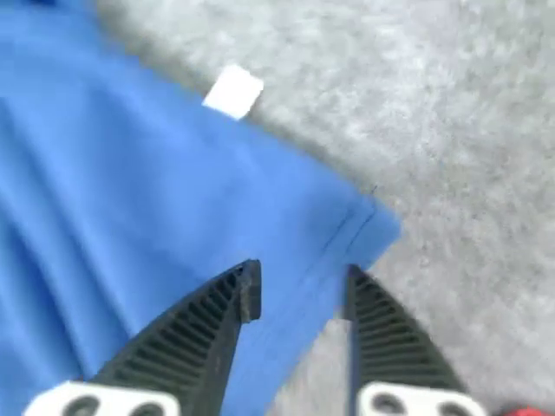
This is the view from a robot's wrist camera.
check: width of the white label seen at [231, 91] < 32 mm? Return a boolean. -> true
